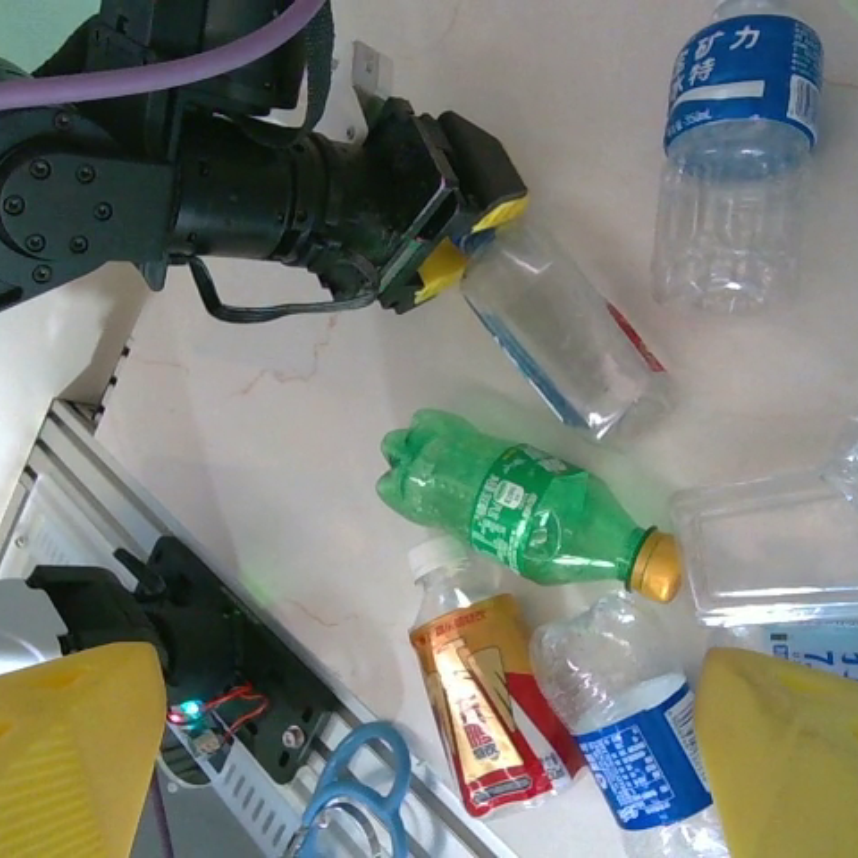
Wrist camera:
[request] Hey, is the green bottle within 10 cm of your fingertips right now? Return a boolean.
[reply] false
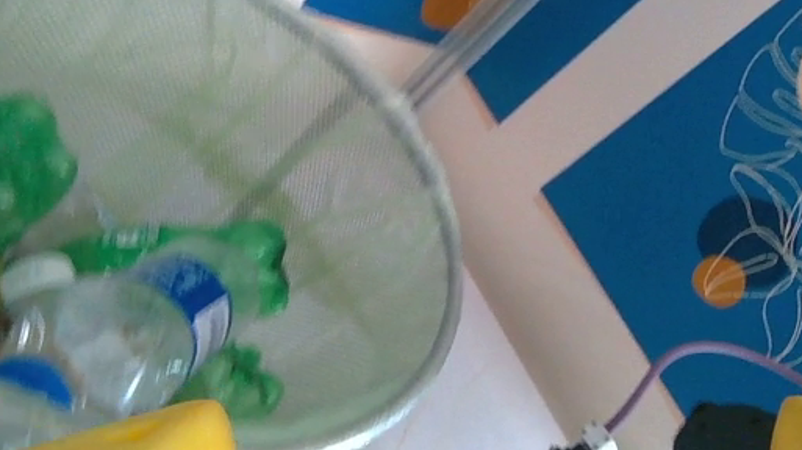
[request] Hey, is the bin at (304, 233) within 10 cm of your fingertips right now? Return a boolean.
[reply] false
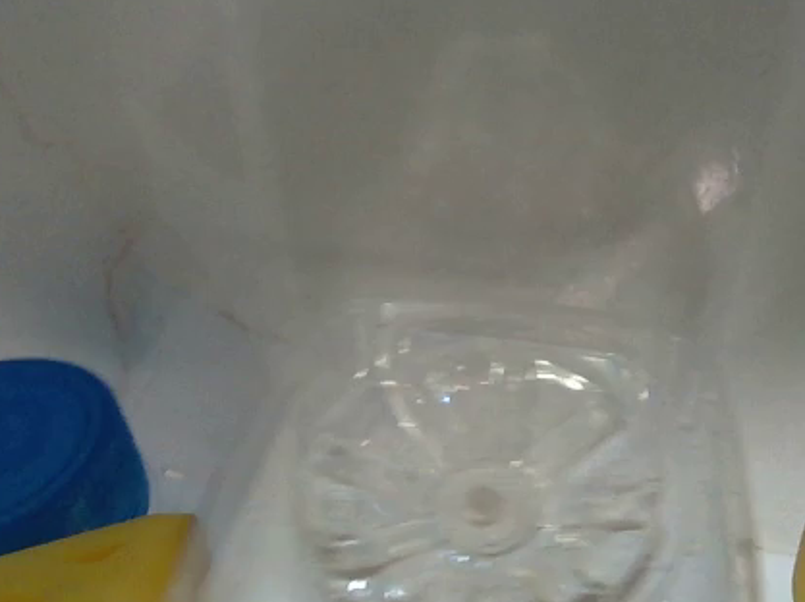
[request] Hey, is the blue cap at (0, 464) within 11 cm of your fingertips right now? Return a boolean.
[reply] true
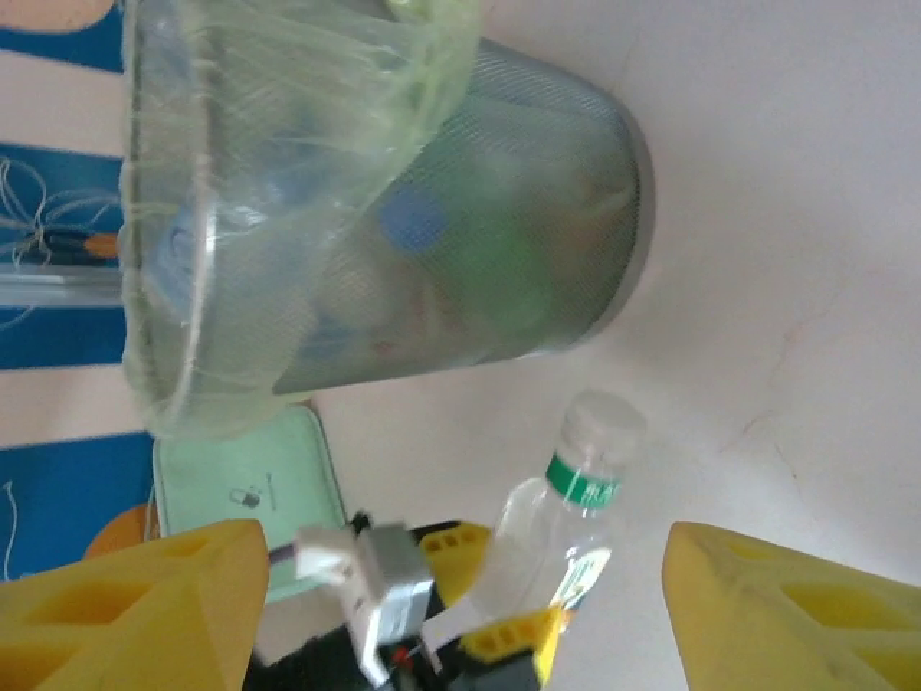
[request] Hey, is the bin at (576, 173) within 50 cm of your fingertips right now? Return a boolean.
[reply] true
